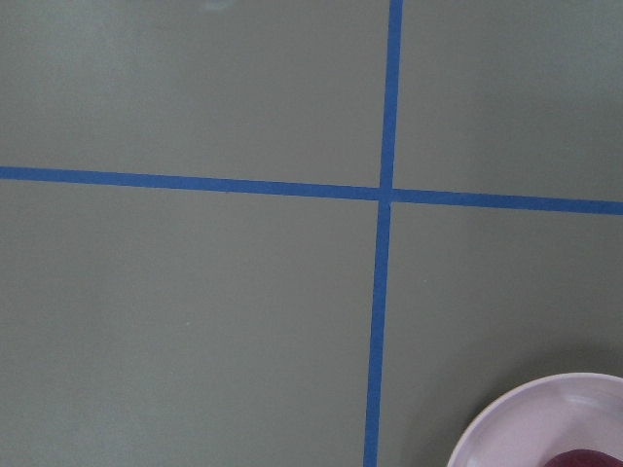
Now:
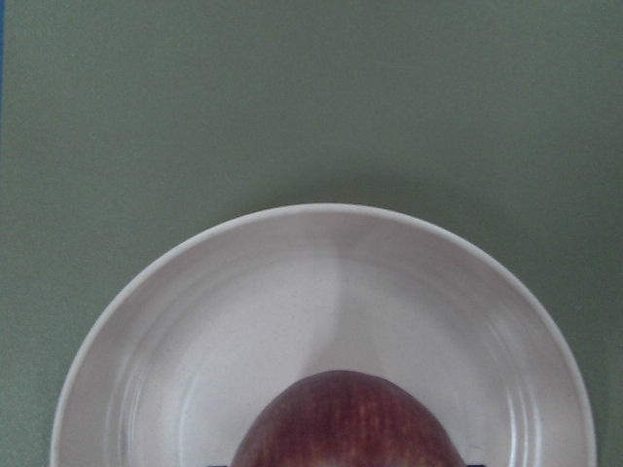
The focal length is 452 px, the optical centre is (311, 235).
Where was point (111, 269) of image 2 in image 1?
[440, 398]
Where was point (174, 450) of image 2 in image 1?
out of view
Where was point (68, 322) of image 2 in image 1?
[415, 427]
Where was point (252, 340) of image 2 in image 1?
[526, 441]
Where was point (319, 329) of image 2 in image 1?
[564, 436]
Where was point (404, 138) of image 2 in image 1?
[606, 327]
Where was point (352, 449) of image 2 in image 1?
out of view
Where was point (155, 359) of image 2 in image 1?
[475, 452]
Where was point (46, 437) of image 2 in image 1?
out of view
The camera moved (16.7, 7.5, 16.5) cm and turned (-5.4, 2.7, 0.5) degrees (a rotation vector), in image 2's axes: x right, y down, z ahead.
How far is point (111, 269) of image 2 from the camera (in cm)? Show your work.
Match in image 1: (440, 398)
Lens distortion: small
Corrected for the turn = (440, 398) rotated by (5.4, -2.7, -0.5) degrees = (415, 349)
Parallax in x = 415 - 111 = 304 px
Pixels from centre = 415 - 311 = 104 px
Depth = (focal length * move right - pixels from centre * move ahead) / parallax = (452 * 16.7 - 104 * 16.5) / 304 = (7548.4 - 1716) / 304 = 5832.4 / 304 = 19.2 cm
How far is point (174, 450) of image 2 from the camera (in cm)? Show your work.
Match in image 1: out of view, so can't triangulate
Depth ~ 18.5 cm
